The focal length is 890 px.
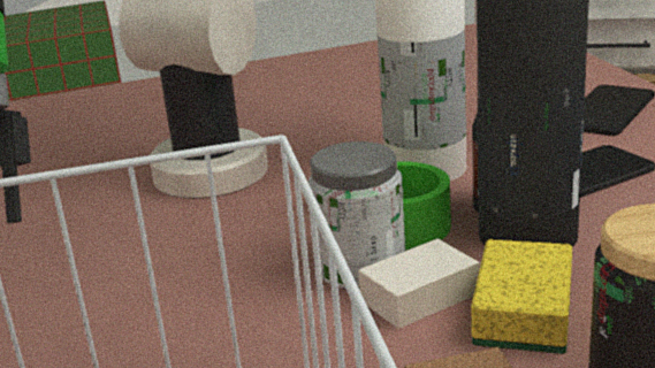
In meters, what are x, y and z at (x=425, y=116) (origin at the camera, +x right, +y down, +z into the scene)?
(0.099, -0.068, 0.914)

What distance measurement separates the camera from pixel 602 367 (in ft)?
1.809

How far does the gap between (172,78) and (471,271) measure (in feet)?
1.283

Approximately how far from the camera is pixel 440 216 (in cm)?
82.4

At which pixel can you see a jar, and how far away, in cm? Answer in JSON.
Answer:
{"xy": [358, 204], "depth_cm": 72.3}

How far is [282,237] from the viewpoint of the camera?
86.4 centimetres

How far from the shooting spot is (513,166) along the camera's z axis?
2.496 feet

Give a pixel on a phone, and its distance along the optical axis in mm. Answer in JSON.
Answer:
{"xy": [614, 108], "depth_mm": 1076}

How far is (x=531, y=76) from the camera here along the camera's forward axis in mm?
723

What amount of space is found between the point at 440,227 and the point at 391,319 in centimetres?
14.4

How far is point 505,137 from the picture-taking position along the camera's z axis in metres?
0.754

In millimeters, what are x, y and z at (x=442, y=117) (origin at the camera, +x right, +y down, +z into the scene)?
(117, -67, 917)

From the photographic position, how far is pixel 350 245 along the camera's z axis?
74.0 cm

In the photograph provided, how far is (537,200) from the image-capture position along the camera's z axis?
76.9 cm
